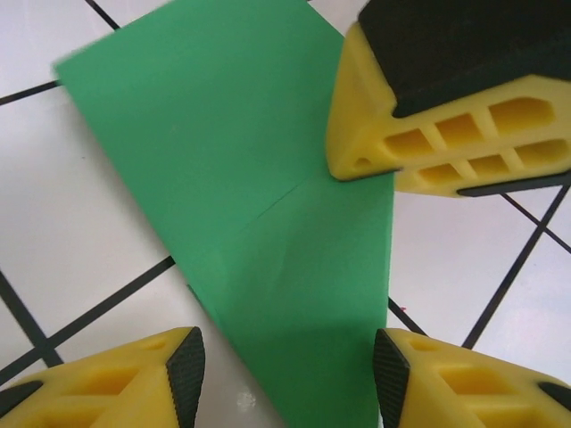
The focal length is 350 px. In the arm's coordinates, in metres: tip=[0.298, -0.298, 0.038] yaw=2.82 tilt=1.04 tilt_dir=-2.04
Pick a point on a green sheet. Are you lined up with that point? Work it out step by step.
Green sheet: at (202, 98)
Where the gripper would land, going straight down: (274, 357)
Error right in the picture ≈ -0.033 m
Error up in the picture ≈ 0.086 m
Picture right, in the arm's axes = (cos(yaw), sin(yaw)) = (cos(2.82), sin(2.82)) = (-0.949, 0.316)
Picture up, in the arm's axes = (-sin(yaw), cos(yaw)) = (-0.316, -0.949)
Move = error right × picture right + error up × picture up = -0.033 × (-0.949, 0.316) + 0.086 × (-0.316, -0.949) = (0.004, -0.092) m
Target = tip + move = (0.298, -0.298) + (0.004, -0.092) = (0.302, -0.390) m
Distance to move = √(0.004² + (-0.092)²) = 0.092 m
Lined up (within 0.02 m)? 0.092 ≥ 0.02, so no
